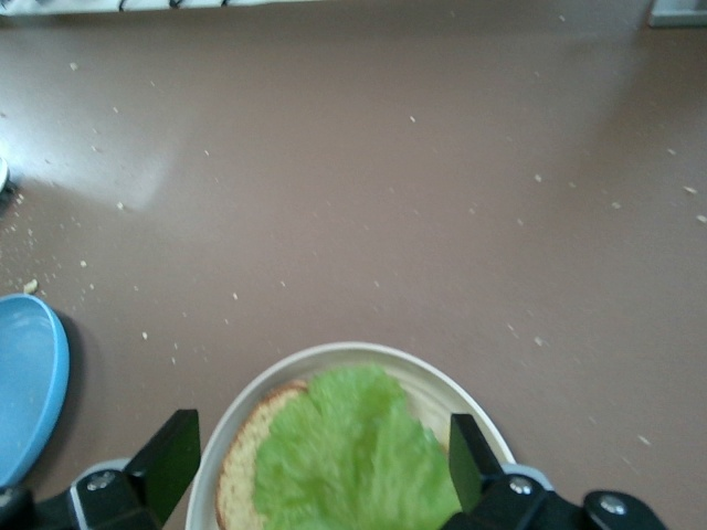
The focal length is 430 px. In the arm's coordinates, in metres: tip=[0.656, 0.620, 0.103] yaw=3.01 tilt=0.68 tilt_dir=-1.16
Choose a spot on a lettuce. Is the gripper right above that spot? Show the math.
Lettuce: at (347, 463)
Spot straight below the gripper: (391, 436)
Offset right in the image ≈ -0.026 m
Offset up in the image ≈ -0.012 m
Image right, in the arm's axes = (cos(yaw), sin(yaw)) = (cos(3.01), sin(3.01)) = (-0.991, 0.131)
Image up, in the arm's axes = (-sin(yaw), cos(yaw)) = (-0.131, -0.991)
Move = offset right × image right + offset up × image up = -0.026 × (-0.991, 0.131) + (-0.012) × (-0.131, -0.991) = (0.027, 0.008) m
Goal = tip + move = (0.656, 0.620) + (0.027, 0.008) = (0.683, 0.628) m
Length of the move = √(0.027² + 0.008²) = 0.028 m
Lined up (within 0.02 m)? 0.028 ≥ 0.02, so no
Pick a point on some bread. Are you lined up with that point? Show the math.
Bread: at (236, 513)
Spot straight below the gripper: (391, 436)
Offset right in the image ≈ -0.100 m
Offset up in the image ≈ -0.038 m
Image right, in the arm's axes = (cos(yaw), sin(yaw)) = (cos(3.01), sin(3.01)) = (-0.991, 0.131)
Image up, in the arm's axes = (-sin(yaw), cos(yaw)) = (-0.131, -0.991)
Move = offset right × image right + offset up × image up = -0.100 × (-0.991, 0.131) + (-0.038) × (-0.131, -0.991) = (0.104, 0.025) m
Goal = tip + move = (0.656, 0.620) + (0.104, 0.025) = (0.760, 0.645) m
Length of the move = √(0.104² + 0.025²) = 0.107 m
Lined up (within 0.02 m)? 0.107 ≥ 0.02, so no
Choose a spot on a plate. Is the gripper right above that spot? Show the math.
Plate: at (33, 337)
Spot straight below the gripper: (391, 436)
Offset right in the image ≈ -0.356 m
Offset up in the image ≈ 0.102 m
Image right, in the arm's axes = (cos(yaw), sin(yaw)) = (cos(3.01), sin(3.01)) = (-0.991, 0.131)
Image up, in the arm's axes = (-sin(yaw), cos(yaw)) = (-0.131, -0.991)
Move = offset right × image right + offset up × image up = -0.356 × (-0.991, 0.131) + 0.102 × (-0.131, -0.991) = (0.339, -0.148) m
Goal = tip + move = (0.656, 0.620) + (0.339, -0.148) = (0.995, 0.472) m
Length of the move = √(0.339² + (-0.148)²) = 0.370 m
Lined up (within 0.02 m)? 0.370 ≥ 0.02, so no
